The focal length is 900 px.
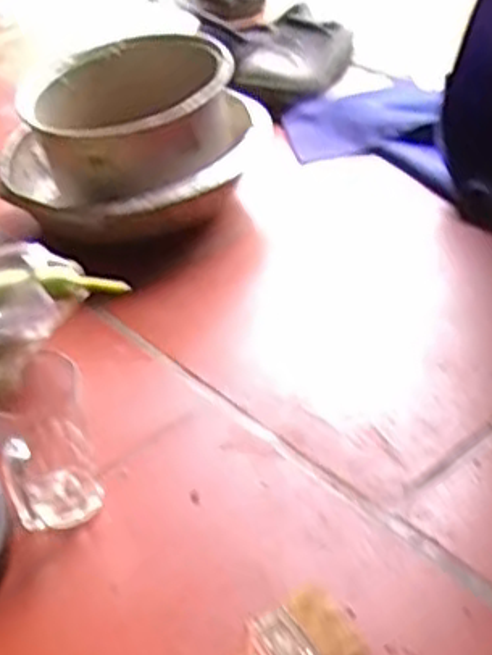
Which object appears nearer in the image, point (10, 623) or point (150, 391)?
point (10, 623)

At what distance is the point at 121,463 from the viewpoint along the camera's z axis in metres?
0.77

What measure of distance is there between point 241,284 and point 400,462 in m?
0.35

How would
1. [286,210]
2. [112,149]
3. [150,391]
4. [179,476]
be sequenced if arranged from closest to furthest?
1. [179,476]
2. [150,391]
3. [112,149]
4. [286,210]

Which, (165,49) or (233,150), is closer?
(233,150)

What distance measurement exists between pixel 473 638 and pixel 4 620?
1.104 feet

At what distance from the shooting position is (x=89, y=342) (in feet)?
2.89

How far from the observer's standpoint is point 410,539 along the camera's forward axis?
0.69 metres

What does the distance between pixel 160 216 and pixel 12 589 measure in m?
0.45

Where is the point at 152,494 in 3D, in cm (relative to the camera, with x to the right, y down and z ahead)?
(-7.8, 13.8, 73.4)

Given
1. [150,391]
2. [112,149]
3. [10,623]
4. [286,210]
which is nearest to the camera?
[10,623]

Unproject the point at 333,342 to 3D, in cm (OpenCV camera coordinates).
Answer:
(10.6, 2.0, 111.3)

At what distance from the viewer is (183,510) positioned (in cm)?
71.8

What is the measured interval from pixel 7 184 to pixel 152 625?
598mm

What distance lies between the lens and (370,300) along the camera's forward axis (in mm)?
1195

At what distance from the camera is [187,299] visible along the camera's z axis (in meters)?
1.01

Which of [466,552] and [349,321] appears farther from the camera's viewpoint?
[349,321]

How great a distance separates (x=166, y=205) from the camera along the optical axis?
0.97 meters

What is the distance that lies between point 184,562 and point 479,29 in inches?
27.57

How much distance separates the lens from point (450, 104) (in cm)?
108.0

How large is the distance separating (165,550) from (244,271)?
1.390 feet

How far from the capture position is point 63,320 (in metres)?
0.87

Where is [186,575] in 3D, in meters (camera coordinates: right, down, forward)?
(-0.045, 0.186, 0.661)
